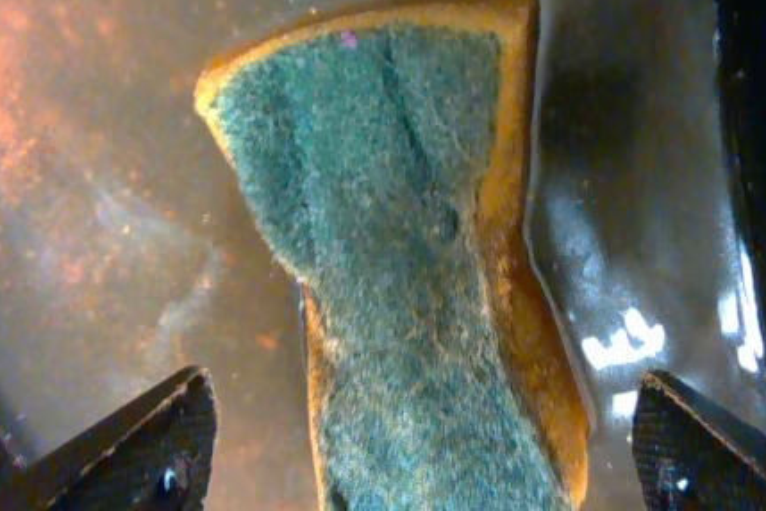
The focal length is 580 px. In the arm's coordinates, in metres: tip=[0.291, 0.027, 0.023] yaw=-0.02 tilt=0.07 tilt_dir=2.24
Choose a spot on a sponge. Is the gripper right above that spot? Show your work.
Sponge: at (390, 226)
Spot straight below the gripper: (420, 397)
Gap right in the picture ≈ -0.006 m
Gap up in the picture ≈ 0.027 m
Picture right, in the arm's axes = (cos(yaw), sin(yaw)) = (cos(-0.02), sin(-0.02)) = (1.000, -0.020)
Picture up, in the arm's axes = (-sin(yaw), cos(yaw)) = (0.020, 1.000)
Move = gap right * picture right + gap up * picture up = -0.006 * (1.000, -0.020) + 0.027 * (0.020, 1.000) = (-0.005, 0.027) m
New position = tip + move = (0.291, 0.027) + (-0.005, 0.027) = (0.286, 0.054) m
Length of the move = sqrt((-0.005)^2 + 0.027^2) = 0.027 m
Lined up (within 0.02 m)? 0.027 >= 0.02, so no
